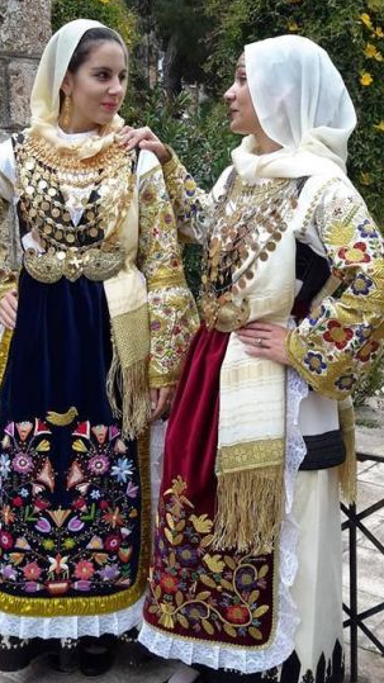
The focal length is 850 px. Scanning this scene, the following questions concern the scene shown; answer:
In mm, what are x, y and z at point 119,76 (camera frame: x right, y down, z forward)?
(-213, -782, 2492)

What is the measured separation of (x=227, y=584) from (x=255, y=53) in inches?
56.9

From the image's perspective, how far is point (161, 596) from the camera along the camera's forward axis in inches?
98.1

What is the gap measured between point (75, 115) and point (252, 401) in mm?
1014

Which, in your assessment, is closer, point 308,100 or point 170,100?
point 308,100

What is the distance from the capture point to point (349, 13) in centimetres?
477

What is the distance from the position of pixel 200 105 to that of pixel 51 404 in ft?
9.65

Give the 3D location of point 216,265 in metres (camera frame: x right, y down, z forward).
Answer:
(0.07, -0.21, 2.40)

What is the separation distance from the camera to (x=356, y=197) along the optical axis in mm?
2193

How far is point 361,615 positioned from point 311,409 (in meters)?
0.80

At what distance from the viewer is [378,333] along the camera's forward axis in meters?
2.18

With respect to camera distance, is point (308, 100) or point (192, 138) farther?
point (192, 138)

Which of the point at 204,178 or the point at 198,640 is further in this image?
the point at 204,178

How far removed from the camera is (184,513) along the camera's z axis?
7.90 feet

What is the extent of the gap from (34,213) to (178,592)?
118 centimetres

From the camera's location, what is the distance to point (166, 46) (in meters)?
18.4

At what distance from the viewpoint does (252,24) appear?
16.8 ft

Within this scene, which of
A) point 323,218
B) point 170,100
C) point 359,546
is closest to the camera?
point 323,218

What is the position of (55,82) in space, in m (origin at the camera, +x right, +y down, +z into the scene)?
(-0.40, -0.75, 2.45)

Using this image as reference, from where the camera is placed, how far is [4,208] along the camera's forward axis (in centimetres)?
273

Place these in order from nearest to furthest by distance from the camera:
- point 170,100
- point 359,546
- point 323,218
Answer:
1. point 323,218
2. point 359,546
3. point 170,100

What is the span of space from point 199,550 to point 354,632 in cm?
68

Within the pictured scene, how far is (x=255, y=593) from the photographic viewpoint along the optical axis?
237cm
